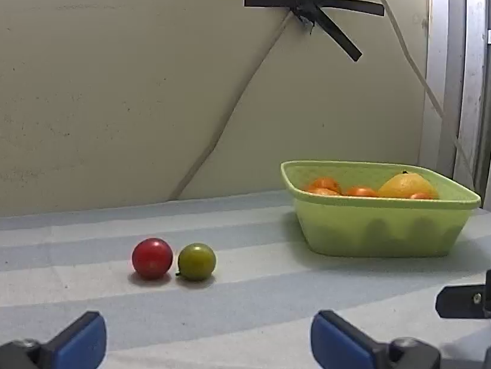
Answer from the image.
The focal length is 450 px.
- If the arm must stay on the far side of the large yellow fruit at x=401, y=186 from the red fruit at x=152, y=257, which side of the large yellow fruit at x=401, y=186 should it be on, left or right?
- Right.
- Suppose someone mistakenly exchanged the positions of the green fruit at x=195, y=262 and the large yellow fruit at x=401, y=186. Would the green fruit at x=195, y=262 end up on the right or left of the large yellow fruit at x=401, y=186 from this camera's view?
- Right.
